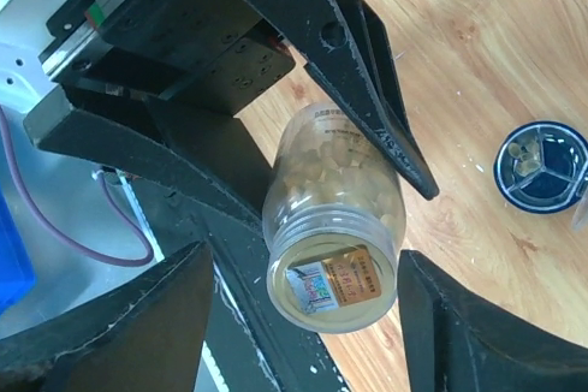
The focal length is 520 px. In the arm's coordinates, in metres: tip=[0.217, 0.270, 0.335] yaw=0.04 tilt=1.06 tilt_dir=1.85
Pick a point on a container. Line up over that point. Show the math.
Container: pixel (333, 203)
Spot straight below the gripper: (302, 256)
Offset right in the image ≈ 0.006 m
Offset up in the image ≈ 0.016 m
Image right, in the arm's axes = (cos(yaw), sin(yaw)) = (cos(0.04), sin(0.04)) = (0.999, 0.040)
Image up, in the arm's axes = (-sin(yaw), cos(yaw)) = (-0.040, 0.999)
Move = offset right × image right + offset up × image up = 0.006 × (0.999, 0.040) + 0.016 × (-0.040, 0.999) = (0.005, 0.016) m
Target = tip + move = (0.217, 0.270) + (0.005, 0.016) = (0.222, 0.286) m
Length of the move = √(0.005² + 0.016²) = 0.017 m
Already lined up (within 0.02 m)? 0.017 < 0.02, so yes
